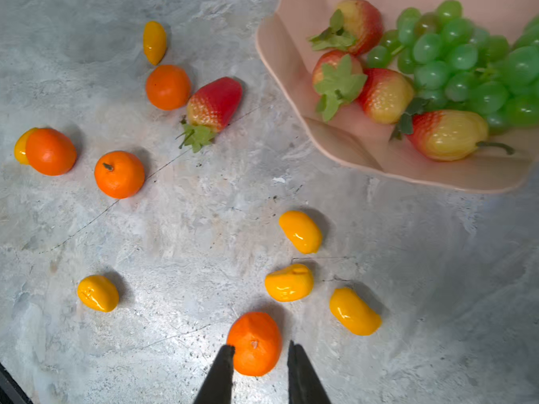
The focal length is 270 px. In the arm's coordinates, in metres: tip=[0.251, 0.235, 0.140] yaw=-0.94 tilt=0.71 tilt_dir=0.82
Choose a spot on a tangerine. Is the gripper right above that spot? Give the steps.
Tangerine: at (254, 337)
Where the gripper would land: (281, 310)
Offset right in the picture ~ -0.017 m
Offset up in the picture ~ -0.015 m
Picture right, in the arm's axes = (cos(yaw), sin(yaw)) = (cos(-0.94), sin(-0.94)) = (0.590, -0.808)
Picture up, in the arm's axes = (-sin(yaw), cos(yaw)) = (0.808, 0.590)
Move = offset right * picture right + offset up * picture up = -0.017 * (0.590, -0.808) + (-0.015) * (0.808, 0.590) = (-0.022, 0.005) m
Target = tip + move = (0.251, 0.235) + (-0.022, 0.005) = (0.229, 0.240) m
Length of the move = sqrt((-0.022)**2 + 0.005**2) = 0.023 m
Lined up (within 0.02 m)? 0.023 >= 0.02, so no
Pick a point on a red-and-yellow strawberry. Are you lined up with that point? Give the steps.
Red-and-yellow strawberry: at (387, 94)
Where the gripper would land: (281, 310)
Offset right in the picture ~ 0.087 m
Offset up in the picture ~ 0.155 m
Picture right, in the arm's axes = (cos(yaw), sin(yaw)) = (cos(-0.94), sin(-0.94)) = (0.590, -0.808)
Picture up, in the arm's axes = (-sin(yaw), cos(yaw)) = (0.808, 0.590)
Move = offset right * picture right + offset up * picture up = 0.087 * (0.590, -0.808) + 0.155 * (0.808, 0.590) = (0.177, 0.021) m
Target = tip + move = (0.251, 0.235) + (0.177, 0.021) = (0.428, 0.256) m
Length of the move = sqrt(0.177**2 + 0.021**2) = 0.178 m
Lined up (within 0.02 m)? 0.178 >= 0.02, so no
